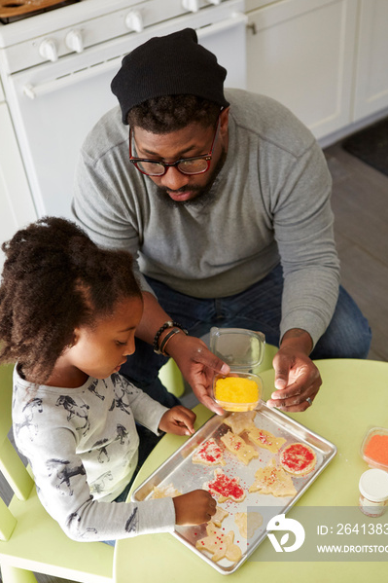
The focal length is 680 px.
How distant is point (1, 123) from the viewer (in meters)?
2.01

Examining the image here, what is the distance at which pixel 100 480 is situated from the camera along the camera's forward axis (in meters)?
1.32

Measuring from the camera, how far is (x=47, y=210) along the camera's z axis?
2.21m

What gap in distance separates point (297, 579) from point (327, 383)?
392 mm

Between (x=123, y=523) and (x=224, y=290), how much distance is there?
0.76 meters

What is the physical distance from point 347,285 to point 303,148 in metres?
0.95

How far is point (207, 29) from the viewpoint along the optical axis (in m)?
2.10

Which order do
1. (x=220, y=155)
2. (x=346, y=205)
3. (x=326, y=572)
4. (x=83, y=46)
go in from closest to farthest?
(x=326, y=572)
(x=220, y=155)
(x=83, y=46)
(x=346, y=205)

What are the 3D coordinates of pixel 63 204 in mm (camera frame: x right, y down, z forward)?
(-426, -283, 2230)

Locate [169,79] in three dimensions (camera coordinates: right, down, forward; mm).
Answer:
(-45, -393, 1257)

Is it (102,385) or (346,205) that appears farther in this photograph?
(346,205)

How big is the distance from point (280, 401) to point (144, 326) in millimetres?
407

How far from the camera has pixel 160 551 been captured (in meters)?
1.08

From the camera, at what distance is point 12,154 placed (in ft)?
6.85

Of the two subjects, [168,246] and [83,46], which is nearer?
[168,246]

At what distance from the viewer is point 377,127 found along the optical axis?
9.99ft

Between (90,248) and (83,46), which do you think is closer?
(90,248)

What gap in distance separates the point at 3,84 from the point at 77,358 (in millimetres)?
1135

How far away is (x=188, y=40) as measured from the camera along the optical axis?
4.38ft

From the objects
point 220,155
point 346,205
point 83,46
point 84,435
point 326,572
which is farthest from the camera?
point 346,205

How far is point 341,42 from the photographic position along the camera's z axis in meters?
2.61

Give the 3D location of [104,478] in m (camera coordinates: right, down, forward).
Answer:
(-0.17, 0.36, 1.32)

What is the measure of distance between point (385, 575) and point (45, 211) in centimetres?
158
